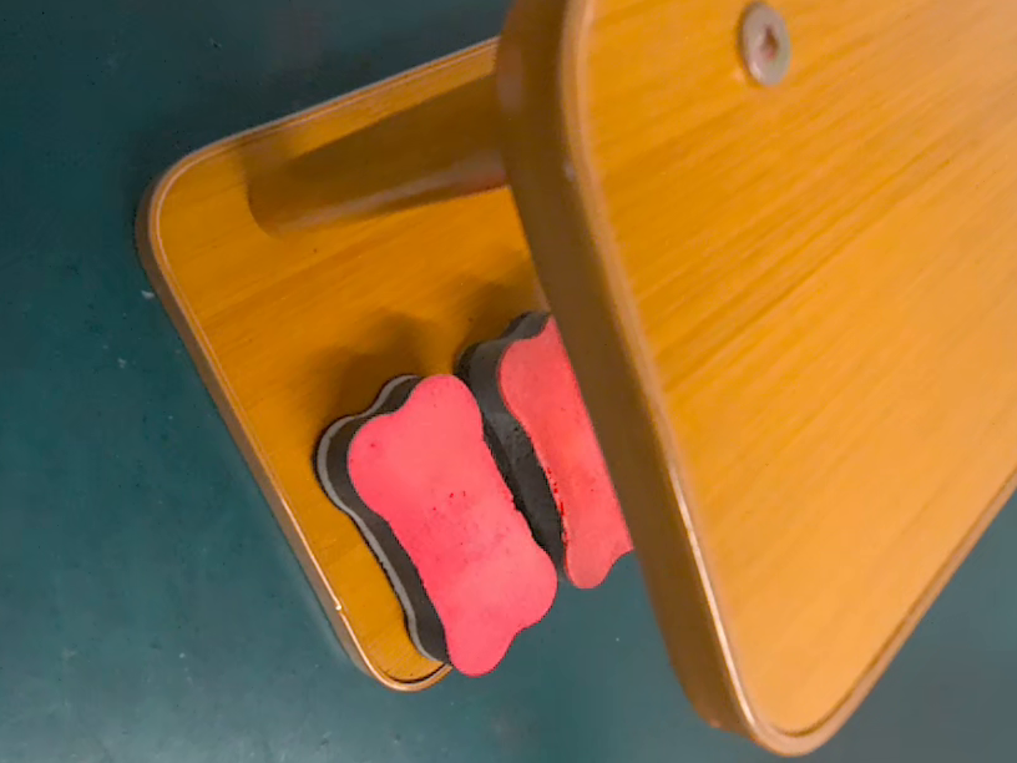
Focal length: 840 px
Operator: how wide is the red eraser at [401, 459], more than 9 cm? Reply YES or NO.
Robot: NO
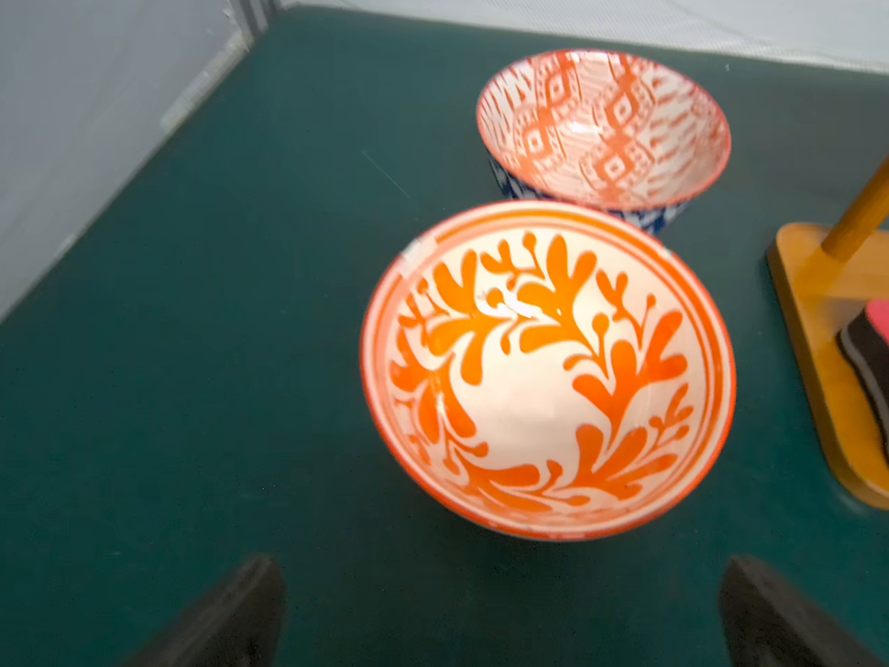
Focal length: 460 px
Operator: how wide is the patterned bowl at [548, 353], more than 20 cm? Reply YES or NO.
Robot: NO
